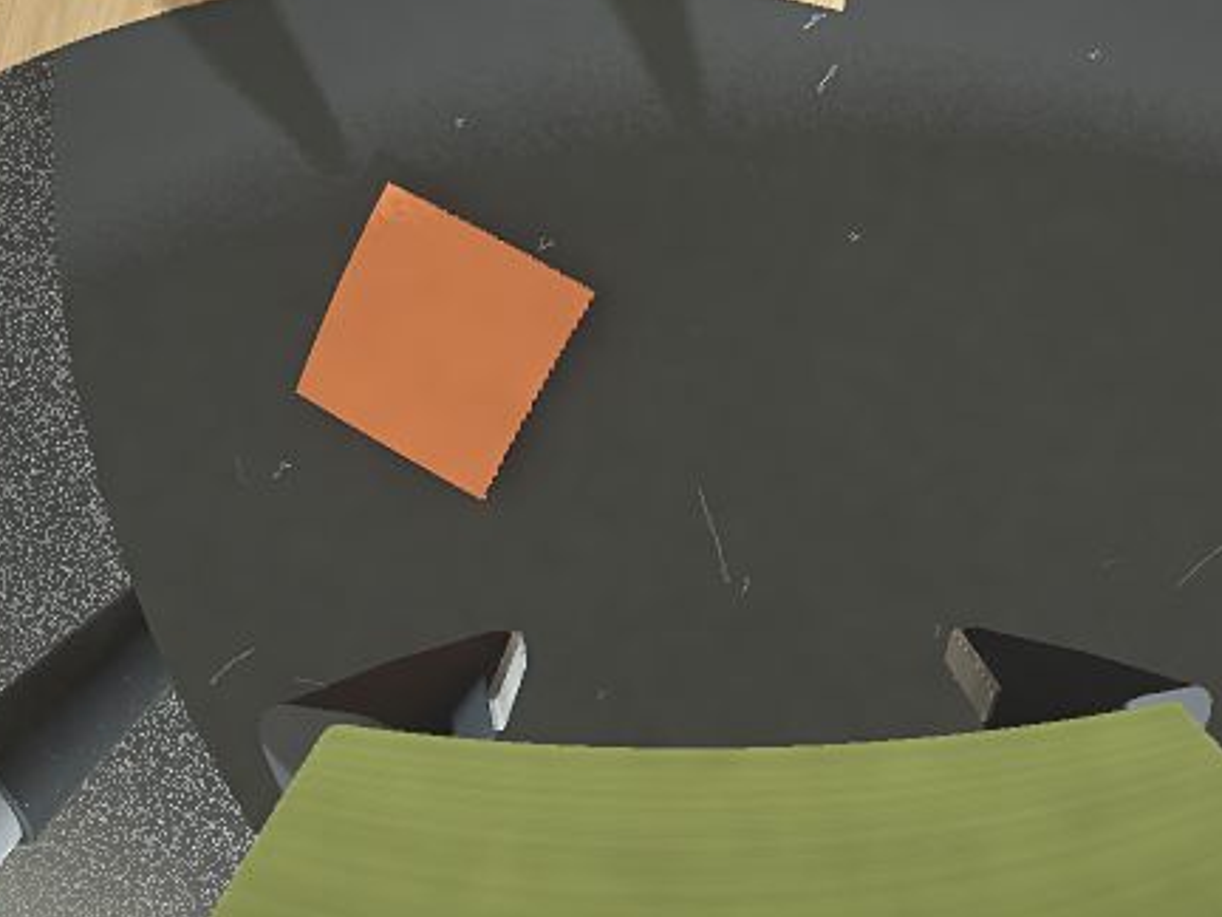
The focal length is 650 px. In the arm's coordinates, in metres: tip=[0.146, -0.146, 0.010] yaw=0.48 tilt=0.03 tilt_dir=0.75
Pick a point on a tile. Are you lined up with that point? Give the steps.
Tile: pixel (439, 338)
Spot straight below the gripper: (715, 530)
Error right in the image ~ -0.072 m
Error up in the image ~ 0.056 m
Image right, in the arm's axes = (cos(yaw), sin(yaw)) = (cos(0.48), sin(0.48)) = (0.887, 0.462)
Image up, in the arm's axes = (-sin(yaw), cos(yaw)) = (-0.462, 0.887)
Move = error right * image right + error up * image up = -0.072 * (0.887, 0.462) + 0.056 * (-0.462, 0.887) = (-0.090, 0.016) m
Target = tip + move = (0.146, -0.146) + (-0.090, 0.016) = (0.056, -0.130) m
Length of the move = sqrt((-0.090)**2 + 0.016**2) = 0.091 m
Lined up (within 0.02 m)? 0.091 >= 0.02, so no
